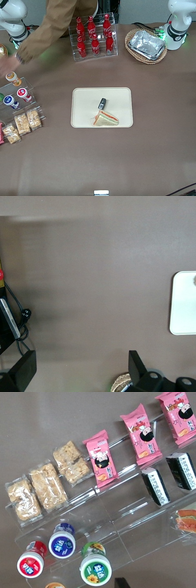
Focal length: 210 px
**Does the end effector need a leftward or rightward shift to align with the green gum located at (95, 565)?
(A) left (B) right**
(B)

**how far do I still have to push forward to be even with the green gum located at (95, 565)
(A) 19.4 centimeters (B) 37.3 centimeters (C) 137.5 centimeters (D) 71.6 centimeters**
(A)

